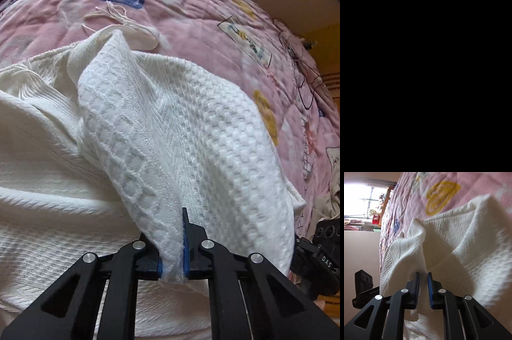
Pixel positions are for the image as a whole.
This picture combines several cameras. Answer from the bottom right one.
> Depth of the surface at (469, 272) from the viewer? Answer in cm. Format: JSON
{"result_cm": 12.0}
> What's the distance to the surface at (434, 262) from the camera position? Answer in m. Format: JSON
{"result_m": 0.187}
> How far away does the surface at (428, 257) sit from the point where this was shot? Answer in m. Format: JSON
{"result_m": 0.199}
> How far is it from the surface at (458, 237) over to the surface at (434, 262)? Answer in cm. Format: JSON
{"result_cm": 7.7}
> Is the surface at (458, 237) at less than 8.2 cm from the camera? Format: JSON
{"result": false}
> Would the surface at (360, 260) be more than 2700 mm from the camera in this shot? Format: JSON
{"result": false}
